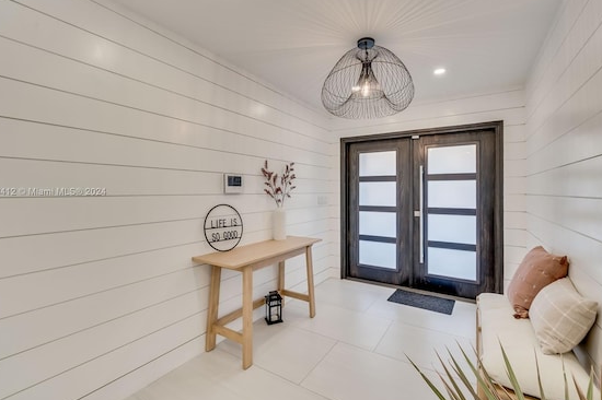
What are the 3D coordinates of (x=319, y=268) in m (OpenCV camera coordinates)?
(0.27, 0.94, 3.84)

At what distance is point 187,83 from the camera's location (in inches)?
84.5

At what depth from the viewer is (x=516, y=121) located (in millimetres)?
2770

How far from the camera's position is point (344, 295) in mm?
3365

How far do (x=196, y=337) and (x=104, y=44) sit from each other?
2.12 meters

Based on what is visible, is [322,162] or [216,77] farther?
[322,162]

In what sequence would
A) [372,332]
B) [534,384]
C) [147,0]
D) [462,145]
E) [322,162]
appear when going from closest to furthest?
1. [534,384]
2. [147,0]
3. [372,332]
4. [462,145]
5. [322,162]

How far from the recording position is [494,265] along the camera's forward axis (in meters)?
2.97

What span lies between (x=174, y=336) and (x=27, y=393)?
0.75 m

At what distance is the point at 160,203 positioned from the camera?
198 centimetres

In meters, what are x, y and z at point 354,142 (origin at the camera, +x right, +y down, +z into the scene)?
(0.77, -0.82, 3.85)

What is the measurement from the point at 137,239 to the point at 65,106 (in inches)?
33.6

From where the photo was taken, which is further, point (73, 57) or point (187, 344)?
point (187, 344)

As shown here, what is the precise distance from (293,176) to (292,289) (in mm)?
1311

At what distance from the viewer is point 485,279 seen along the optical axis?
3.03 m

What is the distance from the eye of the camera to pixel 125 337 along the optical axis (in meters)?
1.82

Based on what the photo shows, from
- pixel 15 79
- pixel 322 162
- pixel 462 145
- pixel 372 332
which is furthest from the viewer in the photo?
pixel 322 162

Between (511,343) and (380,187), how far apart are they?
2.52 metres

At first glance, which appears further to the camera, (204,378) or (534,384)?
(204,378)

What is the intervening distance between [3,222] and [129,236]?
1.81ft

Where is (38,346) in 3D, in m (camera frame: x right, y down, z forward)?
(-1.33, 0.75, 1.51)

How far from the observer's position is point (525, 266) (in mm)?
1776

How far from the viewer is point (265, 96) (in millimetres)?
2848
